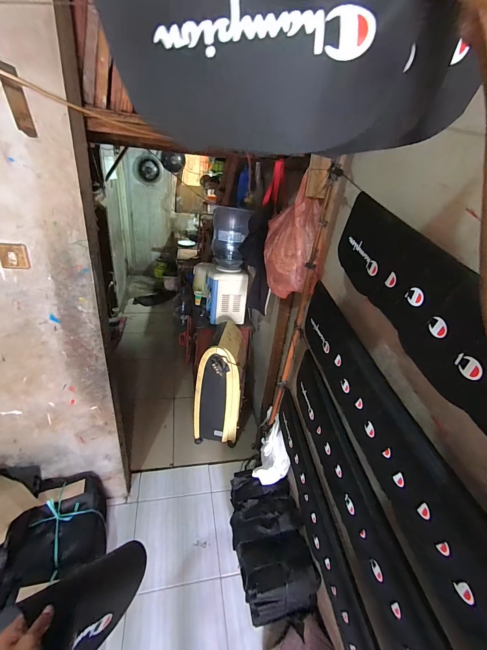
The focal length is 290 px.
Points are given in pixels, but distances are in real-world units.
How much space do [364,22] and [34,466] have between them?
1686 millimetres

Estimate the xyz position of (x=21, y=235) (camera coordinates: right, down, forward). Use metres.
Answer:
(-0.682, -0.275, 0.895)

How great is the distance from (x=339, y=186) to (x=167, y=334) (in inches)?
88.41

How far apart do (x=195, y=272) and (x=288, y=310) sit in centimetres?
108.6

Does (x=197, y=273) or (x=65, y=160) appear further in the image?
(x=197, y=273)

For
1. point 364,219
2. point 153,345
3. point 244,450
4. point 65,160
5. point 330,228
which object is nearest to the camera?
point 364,219

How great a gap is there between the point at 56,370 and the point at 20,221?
1.818ft

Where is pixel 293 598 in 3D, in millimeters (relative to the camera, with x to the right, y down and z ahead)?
(199, 1074, 1148)

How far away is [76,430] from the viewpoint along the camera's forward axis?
1273mm

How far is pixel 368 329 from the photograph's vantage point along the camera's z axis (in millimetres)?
912

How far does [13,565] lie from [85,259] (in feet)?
3.640

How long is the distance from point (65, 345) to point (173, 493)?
1.014m

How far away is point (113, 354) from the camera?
2688 millimetres

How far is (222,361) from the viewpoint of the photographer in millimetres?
1572

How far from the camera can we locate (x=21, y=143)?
31.29 inches

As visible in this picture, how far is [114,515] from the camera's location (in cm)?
141.5

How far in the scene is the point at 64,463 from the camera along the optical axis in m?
1.318

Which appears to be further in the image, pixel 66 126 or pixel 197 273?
pixel 197 273

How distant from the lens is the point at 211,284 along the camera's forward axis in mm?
1923

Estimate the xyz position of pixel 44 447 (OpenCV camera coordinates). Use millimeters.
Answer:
(-865, 534, 1270)

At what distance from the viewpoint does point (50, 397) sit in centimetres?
117.4

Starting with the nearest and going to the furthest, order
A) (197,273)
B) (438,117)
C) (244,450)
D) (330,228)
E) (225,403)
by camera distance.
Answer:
(438,117)
(330,228)
(225,403)
(244,450)
(197,273)

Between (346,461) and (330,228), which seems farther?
(330,228)
